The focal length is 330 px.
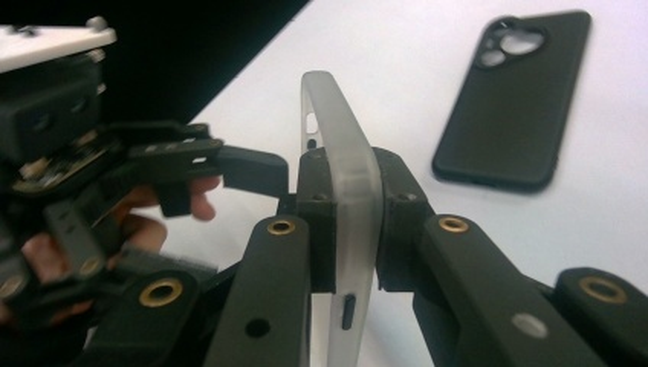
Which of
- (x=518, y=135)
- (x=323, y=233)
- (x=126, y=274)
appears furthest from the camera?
(x=518, y=135)

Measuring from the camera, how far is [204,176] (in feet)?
0.59

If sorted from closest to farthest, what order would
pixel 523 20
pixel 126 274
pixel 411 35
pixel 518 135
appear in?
pixel 126 274 < pixel 518 135 < pixel 523 20 < pixel 411 35

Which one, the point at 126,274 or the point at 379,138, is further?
the point at 379,138

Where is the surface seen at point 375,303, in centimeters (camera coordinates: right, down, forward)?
(3.4, 8.0, 22.1)

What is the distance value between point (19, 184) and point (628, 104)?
0.34 m

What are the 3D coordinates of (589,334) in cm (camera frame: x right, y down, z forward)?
(4.3, 2.4, 5.3)

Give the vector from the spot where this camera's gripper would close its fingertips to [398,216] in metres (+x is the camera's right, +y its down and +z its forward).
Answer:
(0.009, 0.001, -0.033)

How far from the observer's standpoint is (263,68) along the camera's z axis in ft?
1.55

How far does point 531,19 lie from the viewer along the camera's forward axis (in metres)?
0.28

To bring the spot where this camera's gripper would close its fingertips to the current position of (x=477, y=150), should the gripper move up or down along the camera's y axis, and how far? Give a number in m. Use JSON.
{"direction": "up", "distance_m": 0.030}

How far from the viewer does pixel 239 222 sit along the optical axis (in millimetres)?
325

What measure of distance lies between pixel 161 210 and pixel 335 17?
0.38 m

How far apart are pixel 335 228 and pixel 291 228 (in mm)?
13

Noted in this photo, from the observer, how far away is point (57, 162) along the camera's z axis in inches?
5.90

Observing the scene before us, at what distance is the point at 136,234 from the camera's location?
0.611 ft

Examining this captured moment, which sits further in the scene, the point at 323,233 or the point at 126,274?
the point at 126,274

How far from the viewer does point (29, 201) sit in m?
0.14

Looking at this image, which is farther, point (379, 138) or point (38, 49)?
point (379, 138)

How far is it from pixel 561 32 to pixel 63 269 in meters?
0.34

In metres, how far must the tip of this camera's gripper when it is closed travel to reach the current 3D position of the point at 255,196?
0.23

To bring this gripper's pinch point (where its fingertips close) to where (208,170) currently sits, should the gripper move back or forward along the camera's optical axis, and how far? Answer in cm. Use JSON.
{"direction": "forward", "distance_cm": 6.5}

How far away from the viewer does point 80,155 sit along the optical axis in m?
0.16

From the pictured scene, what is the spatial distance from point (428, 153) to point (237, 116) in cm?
26.5

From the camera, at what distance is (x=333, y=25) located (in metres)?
0.45

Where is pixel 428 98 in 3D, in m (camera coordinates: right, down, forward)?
(0.094, -0.075, 0.295)

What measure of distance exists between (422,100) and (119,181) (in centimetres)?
24.4
